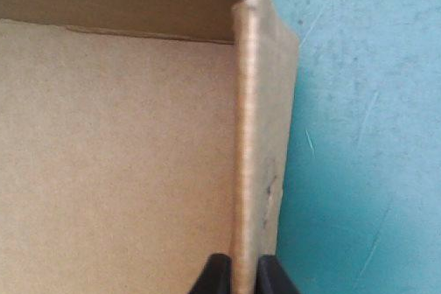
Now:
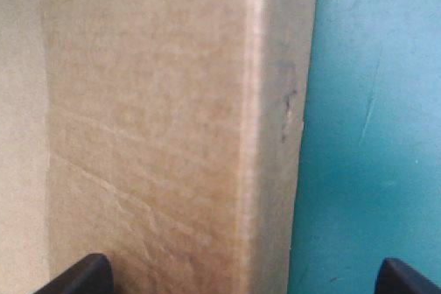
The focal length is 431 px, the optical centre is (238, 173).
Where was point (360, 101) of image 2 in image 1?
[366, 238]
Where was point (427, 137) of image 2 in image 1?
[420, 284]
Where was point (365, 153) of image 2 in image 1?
[362, 285]
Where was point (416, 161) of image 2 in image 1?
out of view
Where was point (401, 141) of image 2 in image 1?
[396, 282]
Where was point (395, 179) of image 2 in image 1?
out of view
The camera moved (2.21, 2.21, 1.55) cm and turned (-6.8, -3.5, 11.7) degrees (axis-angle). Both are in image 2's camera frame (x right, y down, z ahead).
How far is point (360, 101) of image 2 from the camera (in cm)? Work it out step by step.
Same point in image 1: (366, 238)
Lens distortion: small
Without the rotation = (366, 238) rotated by (6.8, 3.5, -11.7) degrees = (400, 157)
Disparity in y = 157 - 101 = 56 px
Pixels from centre = 157 - 173 = -16 px
Depth = (focal length * move down - pixels from centre * move ahead) / disparity = (431 * 2.21 - (-16) * 1.55) / 56 = (952.51 - (-24.8)) / 56 = 977.31 / 56 = 17.5 cm
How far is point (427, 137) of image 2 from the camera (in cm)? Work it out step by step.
Same point in image 1: (420, 284)
Lens distortion: small
Without the rotation = (420, 284) rotated by (6.8, 3.5, -11.7) degrees = (462, 192)
Disparity in y = 192 - 137 = 55 px
Pixels from centre = 192 - 173 = 19 px
Depth = (focal length * move down - pixels from centre * move ahead) / disparity = (431 * 2.21 - 19 * 1.55) / 55 = (952.51 - 29.45) / 55 = 923.06 / 55 = 16.8 cm
